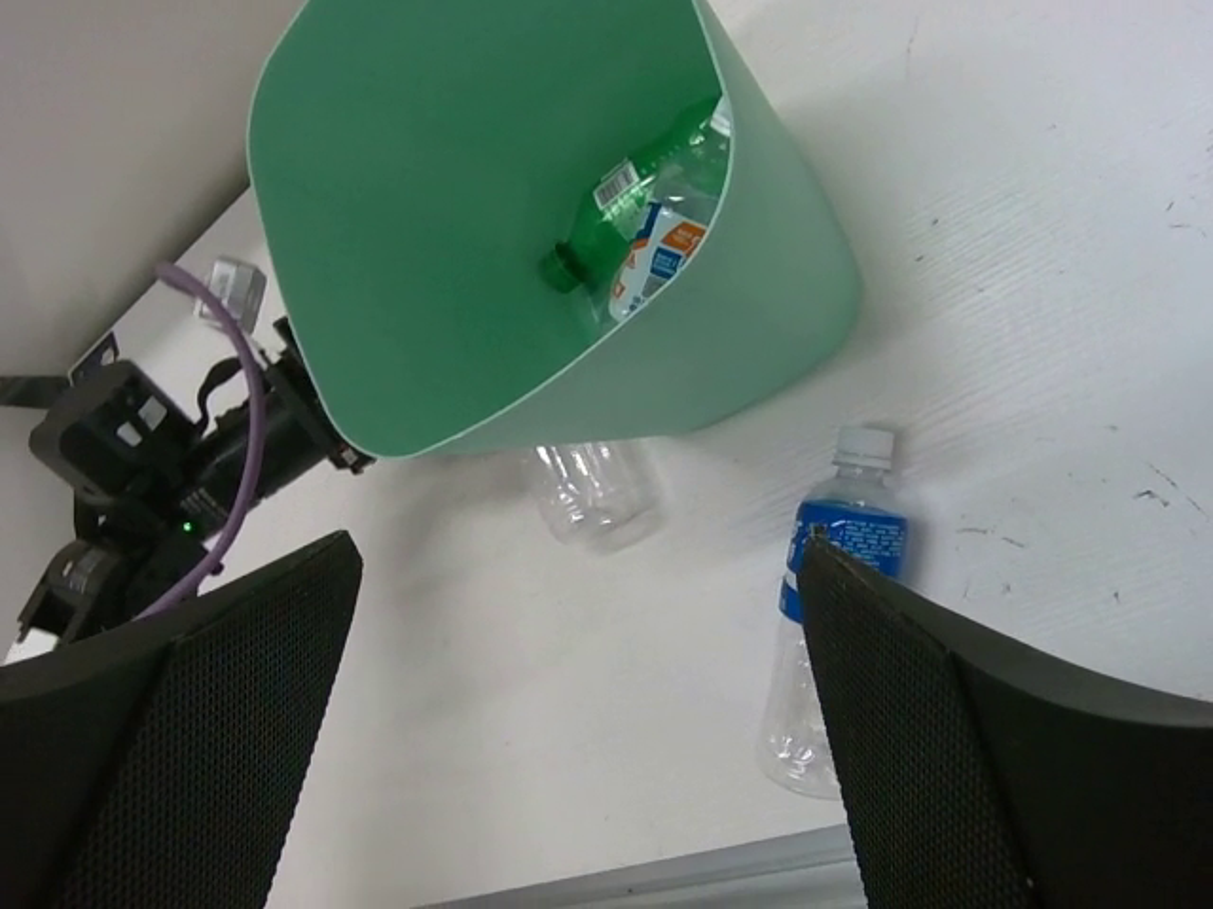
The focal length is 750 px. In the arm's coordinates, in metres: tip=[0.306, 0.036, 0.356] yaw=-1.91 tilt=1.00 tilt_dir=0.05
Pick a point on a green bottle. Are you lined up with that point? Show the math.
Green bottle: at (603, 241)
Spot straight below the gripper: (889, 494)
Gap right in the image ≈ -0.169 m
Gap up in the image ≈ 0.162 m
Image right, in the arm's axes = (cos(yaw), sin(yaw)) = (cos(-1.91), sin(-1.91)) = (-0.333, -0.943)
Image up, in the arm's axes = (-sin(yaw), cos(yaw)) = (0.943, -0.333)
Move = gap right × image right + gap up × image up = -0.169 × (-0.333, -0.943) + 0.162 × (0.943, -0.333) = (0.209, 0.105) m
Goal = tip + move = (0.306, 0.036) + (0.209, 0.105) = (0.515, 0.141) m
Length of the move = √(0.209² + 0.105²) = 0.234 m
Lined up (within 0.02 m)? 0.234 ≥ 0.02, so no
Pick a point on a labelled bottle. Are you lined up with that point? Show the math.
Labelled bottle: at (668, 252)
Spot straight below the gripper: (889, 494)
Gap right in the image ≈ -0.099 m
Gap up in the image ≈ 0.134 m
Image right, in the arm's axes = (cos(yaw), sin(yaw)) = (cos(-1.91), sin(-1.91)) = (-0.333, -0.943)
Image up, in the arm's axes = (-sin(yaw), cos(yaw)) = (0.943, -0.333)
Move = gap right × image right + gap up × image up = -0.099 × (-0.333, -0.943) + 0.134 × (0.943, -0.333) = (0.159, 0.049) m
Goal = tip + move = (0.306, 0.036) + (0.159, 0.049) = (0.465, 0.085) m
Length of the move = √(0.159² + 0.049²) = 0.166 m
Lined up (within 0.02 m)? 0.166 ≥ 0.02, so no
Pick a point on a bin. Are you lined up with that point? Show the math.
Bin: at (474, 285)
Spot straight below the gripper: (889, 494)
Gap right in the image ≈ -0.211 m
Gap up in the image ≈ 0.123 m
Image right, in the arm's axes = (cos(yaw), sin(yaw)) = (cos(-1.91), sin(-1.91)) = (-0.333, -0.943)
Image up, in the arm's axes = (-sin(yaw), cos(yaw)) = (0.943, -0.333)
Move = gap right × image right + gap up × image up = -0.211 × (-0.333, -0.943) + 0.123 × (0.943, -0.333) = (0.186, 0.158) m
Goal = tip + move = (0.306, 0.036) + (0.186, 0.158) = (0.492, 0.194) m
Length of the move = √(0.186² + 0.158²) = 0.244 m
Lined up (within 0.02 m)? 0.244 ≥ 0.02, so no
